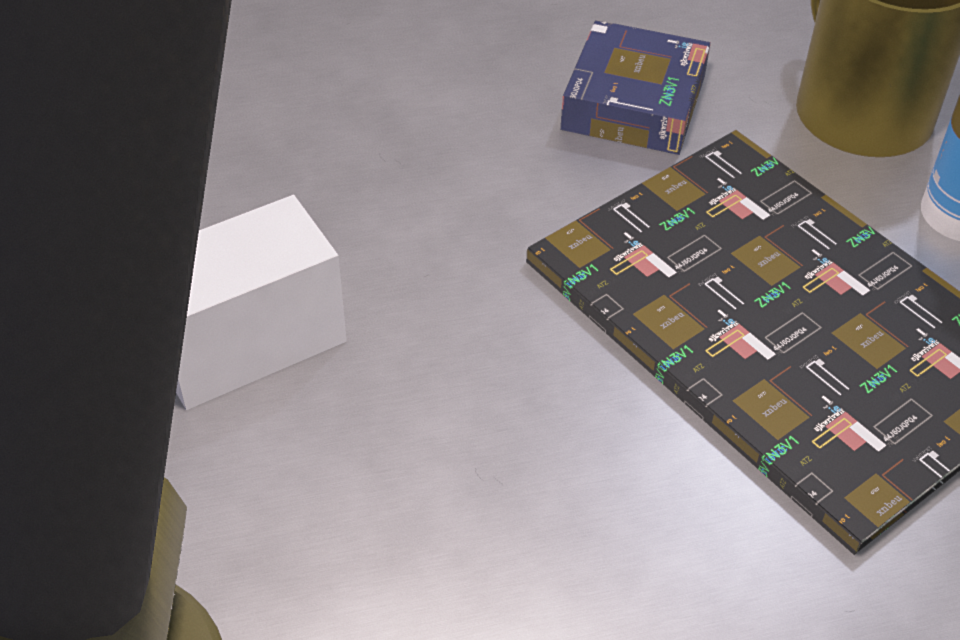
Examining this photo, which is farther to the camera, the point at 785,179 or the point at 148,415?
the point at 785,179

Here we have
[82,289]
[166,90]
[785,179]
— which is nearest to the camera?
[166,90]

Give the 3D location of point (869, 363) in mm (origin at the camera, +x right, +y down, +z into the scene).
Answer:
(203, 23, 697)

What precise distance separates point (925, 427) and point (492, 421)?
0.218 metres

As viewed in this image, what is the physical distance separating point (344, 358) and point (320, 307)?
0.121 ft

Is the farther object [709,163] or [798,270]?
[709,163]

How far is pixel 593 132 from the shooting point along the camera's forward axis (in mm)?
828

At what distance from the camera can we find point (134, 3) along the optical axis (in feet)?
0.865

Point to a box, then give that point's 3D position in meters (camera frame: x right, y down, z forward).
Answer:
(635, 86), at (0.096, -0.143, 0.820)

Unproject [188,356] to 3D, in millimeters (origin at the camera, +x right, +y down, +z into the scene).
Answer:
(-144, 18, 659)

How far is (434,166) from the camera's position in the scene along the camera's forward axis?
2.664 feet

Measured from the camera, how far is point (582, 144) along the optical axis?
827 millimetres

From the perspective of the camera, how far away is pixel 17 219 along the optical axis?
0.301 metres

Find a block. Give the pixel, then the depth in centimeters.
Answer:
(258,300), 65.9 centimeters

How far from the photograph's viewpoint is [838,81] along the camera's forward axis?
0.797 meters

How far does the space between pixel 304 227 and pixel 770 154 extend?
0.976ft

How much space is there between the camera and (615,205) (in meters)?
0.774

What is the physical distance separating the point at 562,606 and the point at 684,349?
162mm

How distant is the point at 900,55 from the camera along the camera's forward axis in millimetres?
765
